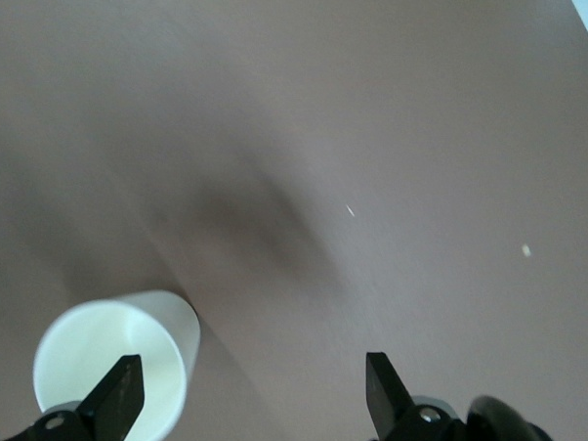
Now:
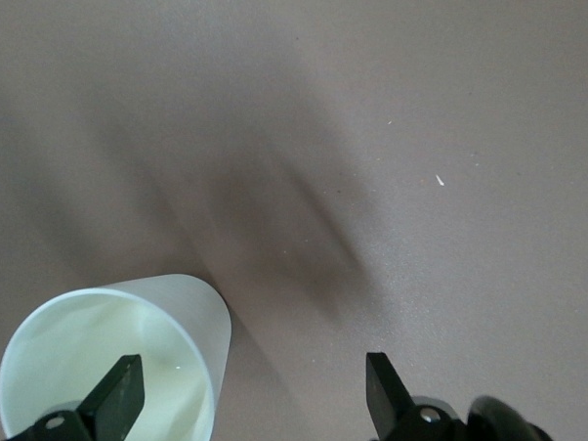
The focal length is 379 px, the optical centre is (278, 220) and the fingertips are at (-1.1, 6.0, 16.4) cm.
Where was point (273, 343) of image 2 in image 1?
[236, 342]
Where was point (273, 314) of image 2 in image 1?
[238, 316]
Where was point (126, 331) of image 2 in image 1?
[117, 337]
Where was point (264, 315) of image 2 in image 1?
[229, 318]
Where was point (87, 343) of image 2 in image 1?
[87, 348]
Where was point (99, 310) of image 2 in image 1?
[97, 320]
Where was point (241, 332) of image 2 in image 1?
[208, 334]
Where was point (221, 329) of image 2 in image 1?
[193, 332]
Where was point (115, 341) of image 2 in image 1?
[108, 346]
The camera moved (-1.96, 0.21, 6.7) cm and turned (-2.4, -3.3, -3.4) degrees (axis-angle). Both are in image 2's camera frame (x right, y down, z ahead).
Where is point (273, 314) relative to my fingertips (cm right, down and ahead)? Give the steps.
Same point in image 1: (238, 316)
Lens distortion: small, but the shift is too small to rely on once the turn is undone
Estimated depth ≈ 19.9 cm
Right of the camera = (x - centre x) × depth / focal length = (273 - 278) × 19.9 / 379 = -0.3 cm
Down from the camera = (y - centre y) × depth / focal length = (314 - 220) × 19.9 / 379 = 4.9 cm
Offset = (right, down, depth) - fingertips = (-0.3, 4.9, 19.9) - (-1.1, 6.0, 16.4) = (0.8, -1.1, 3.5) cm
If I closed now, would that point be between the fingertips? no
